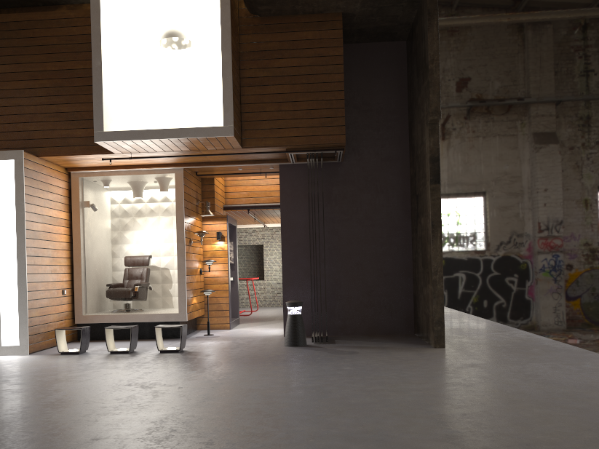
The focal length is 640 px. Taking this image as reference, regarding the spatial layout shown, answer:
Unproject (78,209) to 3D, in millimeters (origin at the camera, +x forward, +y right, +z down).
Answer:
(11338, -3921, -272)

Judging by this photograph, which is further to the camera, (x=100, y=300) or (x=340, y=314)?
(x=100, y=300)

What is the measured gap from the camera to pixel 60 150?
10.1 metres

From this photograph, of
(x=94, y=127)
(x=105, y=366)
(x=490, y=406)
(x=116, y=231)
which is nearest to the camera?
(x=490, y=406)

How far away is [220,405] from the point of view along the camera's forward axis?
18.0 ft

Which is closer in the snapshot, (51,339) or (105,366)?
(105,366)

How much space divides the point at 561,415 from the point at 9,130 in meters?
8.94

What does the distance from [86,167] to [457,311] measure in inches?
384

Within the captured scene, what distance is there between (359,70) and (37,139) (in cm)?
551

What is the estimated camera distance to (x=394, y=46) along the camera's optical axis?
11.5m

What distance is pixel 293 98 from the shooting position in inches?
396

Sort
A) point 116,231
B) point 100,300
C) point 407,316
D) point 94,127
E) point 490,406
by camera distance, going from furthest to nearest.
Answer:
point 116,231 → point 100,300 → point 407,316 → point 94,127 → point 490,406

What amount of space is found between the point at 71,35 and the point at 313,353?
625 cm

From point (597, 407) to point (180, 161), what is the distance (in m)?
7.78

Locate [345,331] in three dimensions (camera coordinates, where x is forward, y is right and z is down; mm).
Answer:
(11161, 800, 1864)

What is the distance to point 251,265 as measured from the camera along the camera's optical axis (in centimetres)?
2164

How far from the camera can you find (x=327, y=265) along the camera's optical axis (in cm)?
1126

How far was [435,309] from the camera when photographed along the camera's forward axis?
9.16 metres

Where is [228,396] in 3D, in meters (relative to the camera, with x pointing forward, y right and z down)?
(5.88, -0.65, 1.60)

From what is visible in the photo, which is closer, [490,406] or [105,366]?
[490,406]

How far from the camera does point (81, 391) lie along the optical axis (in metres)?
6.30

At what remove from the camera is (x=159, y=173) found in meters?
11.3

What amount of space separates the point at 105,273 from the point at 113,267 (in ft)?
1.31
